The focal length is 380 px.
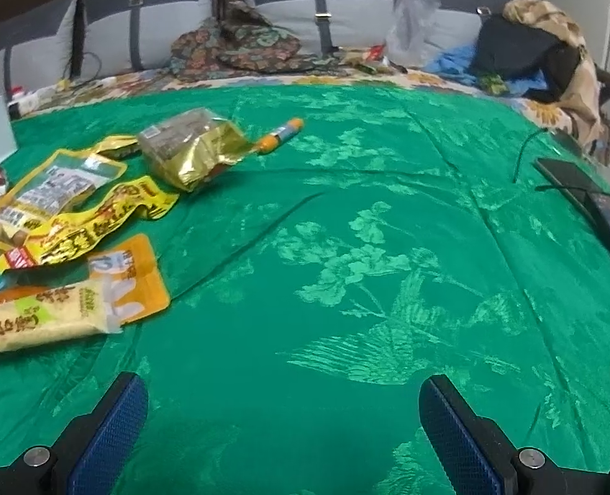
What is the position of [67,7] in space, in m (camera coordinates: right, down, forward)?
(-0.971, -1.046, 1.157)

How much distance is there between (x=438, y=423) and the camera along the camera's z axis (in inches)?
3.73

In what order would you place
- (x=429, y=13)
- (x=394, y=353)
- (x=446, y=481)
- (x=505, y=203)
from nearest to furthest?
(x=446, y=481), (x=394, y=353), (x=505, y=203), (x=429, y=13)

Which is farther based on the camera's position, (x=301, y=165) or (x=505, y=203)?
(x=301, y=165)

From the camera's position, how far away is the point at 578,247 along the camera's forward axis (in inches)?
10.85

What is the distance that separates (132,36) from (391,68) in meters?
0.929

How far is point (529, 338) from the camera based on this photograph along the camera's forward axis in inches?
7.90

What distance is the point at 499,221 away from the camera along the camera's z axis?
0.301 meters

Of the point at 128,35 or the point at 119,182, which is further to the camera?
the point at 128,35

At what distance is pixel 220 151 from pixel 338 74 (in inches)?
33.78

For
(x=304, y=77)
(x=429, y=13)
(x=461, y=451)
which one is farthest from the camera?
(x=429, y=13)

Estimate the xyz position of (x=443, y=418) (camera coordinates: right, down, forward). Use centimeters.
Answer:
(3.8, 4.5, 9.1)

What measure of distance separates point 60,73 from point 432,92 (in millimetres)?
1423

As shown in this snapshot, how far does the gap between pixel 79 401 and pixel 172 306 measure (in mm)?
81

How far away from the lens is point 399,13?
1.185 m

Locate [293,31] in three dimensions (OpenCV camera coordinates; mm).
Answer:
(-28, -767, 1205)

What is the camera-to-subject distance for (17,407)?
0.503ft

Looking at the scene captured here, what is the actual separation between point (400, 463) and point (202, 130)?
281mm

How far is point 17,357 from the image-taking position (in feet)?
0.589

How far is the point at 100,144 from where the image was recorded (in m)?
0.386

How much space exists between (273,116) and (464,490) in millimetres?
491

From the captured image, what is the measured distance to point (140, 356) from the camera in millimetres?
189

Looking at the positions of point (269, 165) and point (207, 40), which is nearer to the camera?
point (269, 165)
